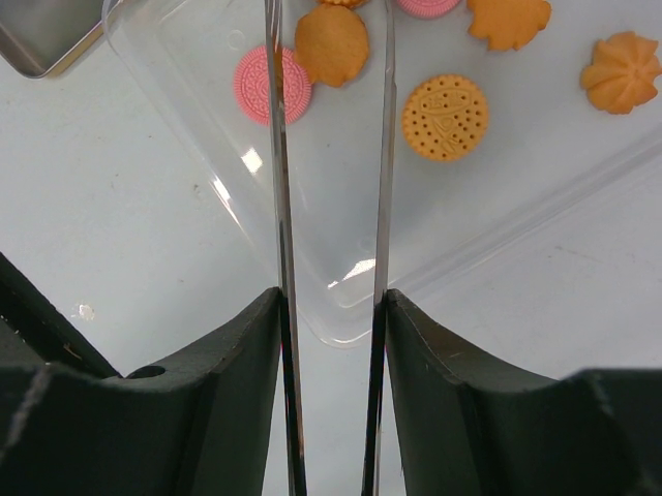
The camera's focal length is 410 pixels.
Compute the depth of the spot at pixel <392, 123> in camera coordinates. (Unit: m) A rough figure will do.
About 0.24 meters.
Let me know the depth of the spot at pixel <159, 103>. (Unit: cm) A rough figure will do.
About 24 centimeters.
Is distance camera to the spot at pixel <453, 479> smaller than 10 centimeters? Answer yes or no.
Yes.
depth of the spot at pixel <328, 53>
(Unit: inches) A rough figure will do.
About 9 inches.
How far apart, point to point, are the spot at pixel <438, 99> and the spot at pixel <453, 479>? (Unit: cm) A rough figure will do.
About 20 centimeters.
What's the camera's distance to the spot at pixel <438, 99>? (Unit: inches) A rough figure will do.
About 9 inches.
